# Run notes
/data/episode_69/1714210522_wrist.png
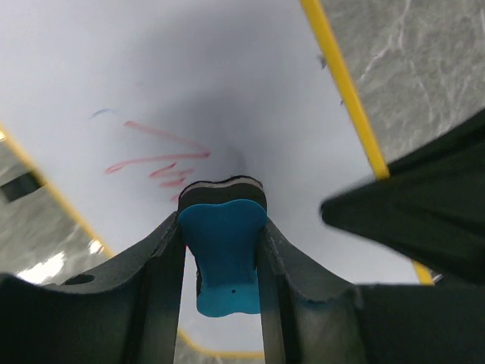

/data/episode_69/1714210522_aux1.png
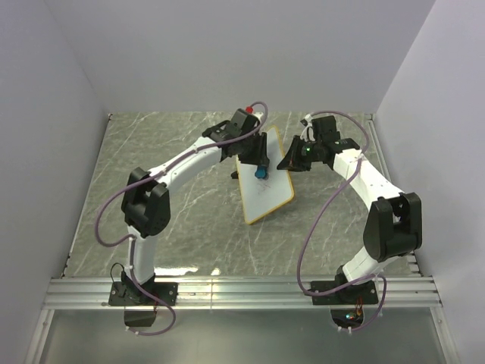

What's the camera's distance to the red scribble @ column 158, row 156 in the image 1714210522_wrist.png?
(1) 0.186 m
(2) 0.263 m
1

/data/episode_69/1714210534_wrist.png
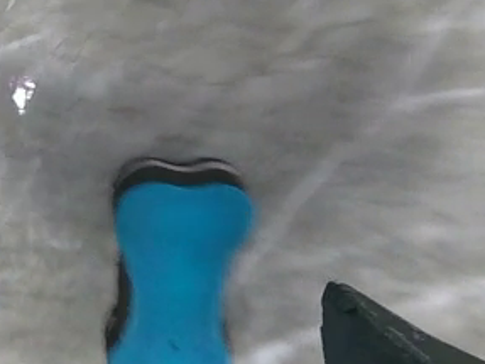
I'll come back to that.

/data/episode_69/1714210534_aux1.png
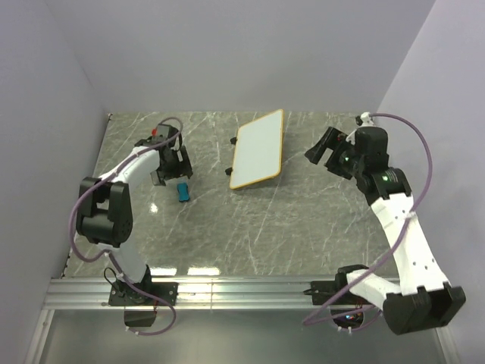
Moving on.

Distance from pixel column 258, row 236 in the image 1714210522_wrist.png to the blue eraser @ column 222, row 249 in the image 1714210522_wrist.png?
0.018 m

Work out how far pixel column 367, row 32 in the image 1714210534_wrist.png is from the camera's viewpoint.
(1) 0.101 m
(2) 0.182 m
2

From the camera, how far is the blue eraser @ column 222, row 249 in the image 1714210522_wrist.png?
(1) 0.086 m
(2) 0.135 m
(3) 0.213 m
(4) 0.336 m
2

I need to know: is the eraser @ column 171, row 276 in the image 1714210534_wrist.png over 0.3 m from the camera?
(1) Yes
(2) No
2

